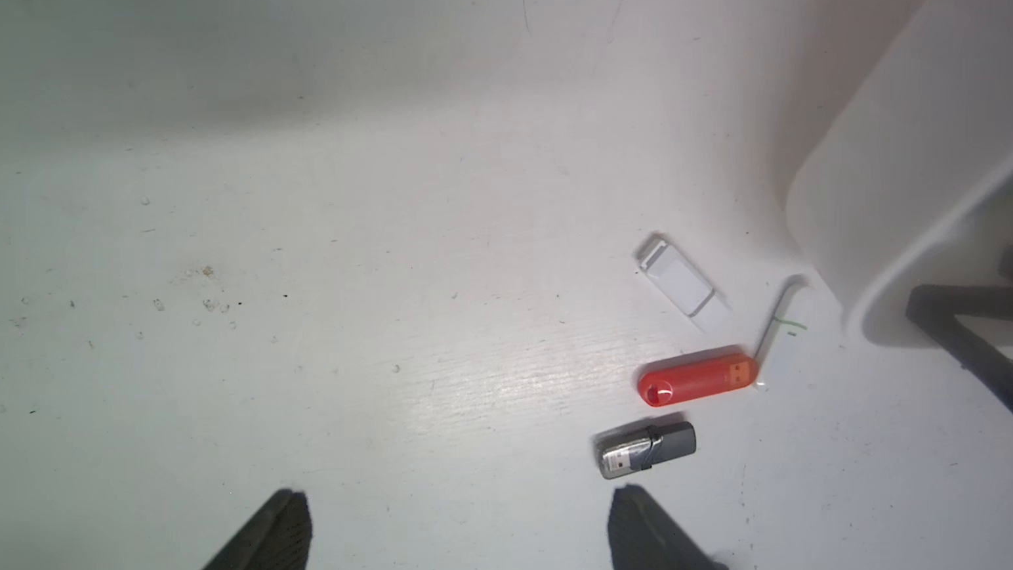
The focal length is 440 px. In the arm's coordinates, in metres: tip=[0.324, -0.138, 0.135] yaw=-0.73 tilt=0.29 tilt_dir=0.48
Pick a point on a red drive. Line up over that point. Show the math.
Red drive: at (696, 378)
Going straight down, the gripper lands at: (440, 314)
Offset right in the image ≈ 0.135 m
Offset up in the image ≈ -0.037 m
Image right, in the arm's axes = (cos(yaw), sin(yaw)) = (cos(-0.73), sin(-0.73)) = (0.745, -0.667)
Image up, in the arm's axes = (-sin(yaw), cos(yaw)) = (0.667, 0.745)
Move = offset right × image right + offset up × image up = 0.135 × (0.745, -0.667) + (-0.037) × (0.667, 0.745) = (0.076, -0.118) m
Goal = tip + move = (0.324, -0.138) + (0.076, -0.118) = (0.400, -0.256) m
Length of the move = √(0.076² + (-0.118)²) = 0.140 m
Already lined up (within 0.02 m)? 0.140 ≥ 0.02, so no
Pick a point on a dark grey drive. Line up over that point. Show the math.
Dark grey drive: at (647, 450)
Going straight down, the gripper lands at: (440, 314)
Offset right in the image ≈ 0.111 m
Offset up in the image ≈ -0.074 m
Image right, in the arm's axes = (cos(yaw), sin(yaw)) = (cos(-0.73), sin(-0.73)) = (0.745, -0.667)
Image up, in the arm's axes = (-sin(yaw), cos(yaw)) = (0.667, 0.745)
Move = offset right × image right + offset up × image up = 0.111 × (0.745, -0.667) + (-0.074) × (0.667, 0.745) = (0.033, -0.129) m
Goal = tip + move = (0.324, -0.138) + (0.033, -0.129) = (0.357, -0.267) m
Length of the move = √(0.033² + (-0.129)²) = 0.133 m
Already lined up (within 0.02 m)? 0.133 ≥ 0.02, so no
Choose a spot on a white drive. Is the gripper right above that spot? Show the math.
White drive: at (683, 282)
Going straight down, the gripper lands at: (440, 314)
Offset right in the image ≈ 0.123 m
Offset up in the image ≈ 0.012 m
Image right, in the arm's axes = (cos(yaw), sin(yaw)) = (cos(-0.73), sin(-0.73)) = (0.745, -0.667)
Image up, in the arm's axes = (-sin(yaw), cos(yaw)) = (0.667, 0.745)
Move = offset right × image right + offset up × image up = 0.123 × (0.745, -0.667) + 0.012 × (0.667, 0.745) = (0.100, -0.073) m
Goal = tip + move = (0.324, -0.138) + (0.100, -0.073) = (0.424, -0.211) m
Length of the move = √(0.100² + (-0.073)²) = 0.124 m
Lined up (within 0.02 m)? 0.124 ≥ 0.02, so no
